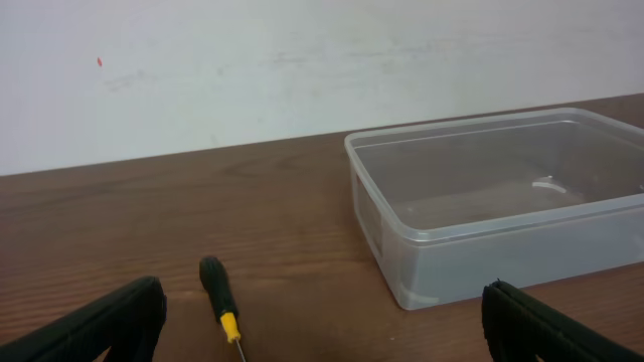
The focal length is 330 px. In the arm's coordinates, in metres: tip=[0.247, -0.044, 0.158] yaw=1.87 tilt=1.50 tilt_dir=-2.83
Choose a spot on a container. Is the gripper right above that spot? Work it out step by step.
Container: at (499, 196)
Going straight down, the gripper lands: below the picture
Offset right in the picture ~ 0.218 m
Offset up in the picture ~ 0.289 m
Picture right, in the arm's axes = (cos(yaw), sin(yaw)) = (cos(1.87), sin(1.87)) = (-0.295, 0.956)
Picture up, in the arm's axes = (-sin(yaw), cos(yaw)) = (-0.956, -0.295)
Move = offset right * picture right + offset up * picture up = 0.218 * (-0.295, 0.956) + 0.289 * (-0.956, -0.295) = (-0.341, 0.123) m
New position = tip + move = (0.247, -0.044) + (-0.341, 0.123) = (-0.094, 0.079) m
Length of the move = sqrt((-0.341)**2 + 0.123**2) = 0.363 m
Lined up (within 0.02 m)? 0.363 >= 0.02, so no
